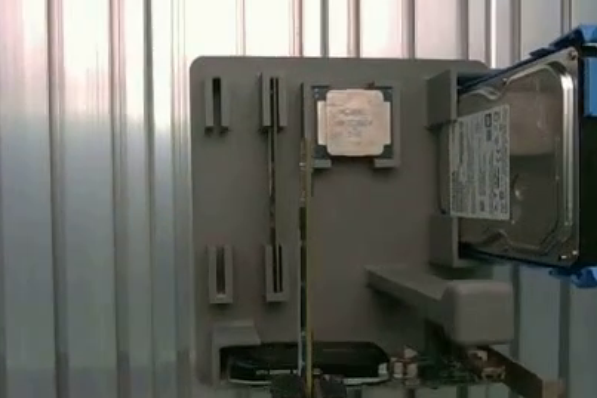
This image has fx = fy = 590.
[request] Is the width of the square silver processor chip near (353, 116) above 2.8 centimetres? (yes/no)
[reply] Yes.
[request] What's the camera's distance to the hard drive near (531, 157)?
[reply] 28.9 centimetres.
